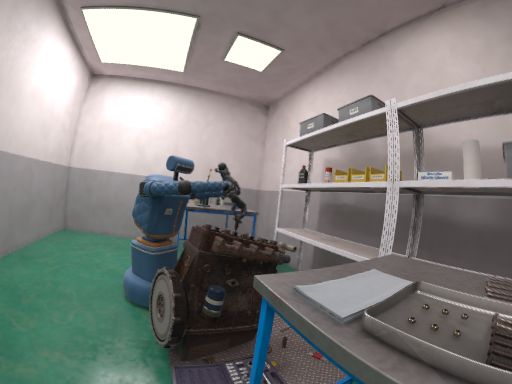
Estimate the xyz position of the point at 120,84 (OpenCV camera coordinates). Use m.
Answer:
(-2.484, -1.970, 2.827)

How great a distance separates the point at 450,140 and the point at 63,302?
124.70 inches

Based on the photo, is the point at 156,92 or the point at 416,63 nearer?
the point at 416,63

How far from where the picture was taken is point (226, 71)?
289.2 cm

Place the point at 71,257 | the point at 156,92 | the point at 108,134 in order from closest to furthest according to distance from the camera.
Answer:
the point at 71,257, the point at 108,134, the point at 156,92

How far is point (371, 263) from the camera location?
0.539 metres

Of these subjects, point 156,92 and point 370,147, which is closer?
point 370,147

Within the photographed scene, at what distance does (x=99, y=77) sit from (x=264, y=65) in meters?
3.065

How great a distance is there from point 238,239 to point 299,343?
0.856 metres

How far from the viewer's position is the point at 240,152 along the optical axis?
3843mm

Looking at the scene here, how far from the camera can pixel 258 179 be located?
13.153ft

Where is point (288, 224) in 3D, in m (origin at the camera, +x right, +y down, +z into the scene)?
(0.485, 0.485, 3.011)

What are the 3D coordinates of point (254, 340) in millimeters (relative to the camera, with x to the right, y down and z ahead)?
(-10, 977, 1107)

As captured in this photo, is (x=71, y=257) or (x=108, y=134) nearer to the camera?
(x=71, y=257)

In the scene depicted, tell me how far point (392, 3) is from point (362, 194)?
2013 millimetres

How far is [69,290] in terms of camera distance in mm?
1050

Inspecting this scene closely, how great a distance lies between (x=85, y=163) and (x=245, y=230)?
3251 millimetres

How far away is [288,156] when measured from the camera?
3.226 m

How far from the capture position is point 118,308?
1.117 m

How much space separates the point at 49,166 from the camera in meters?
1.884

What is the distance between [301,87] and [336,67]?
828 millimetres

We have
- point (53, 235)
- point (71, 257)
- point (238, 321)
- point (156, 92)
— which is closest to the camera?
point (238, 321)

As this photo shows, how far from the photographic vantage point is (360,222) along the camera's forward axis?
1.843m
